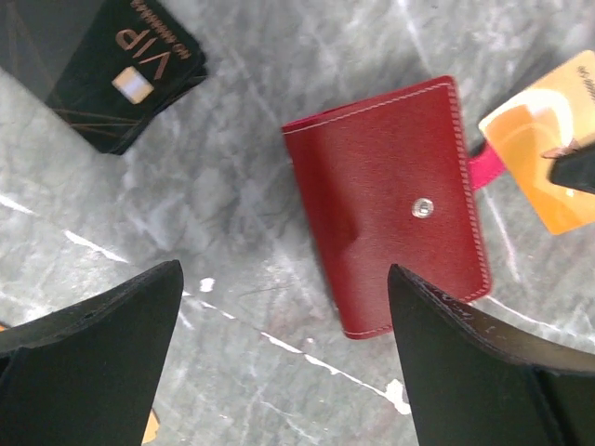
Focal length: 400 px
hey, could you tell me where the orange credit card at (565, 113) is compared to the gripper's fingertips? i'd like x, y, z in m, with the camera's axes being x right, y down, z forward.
(0.132, -0.070, 0.039)
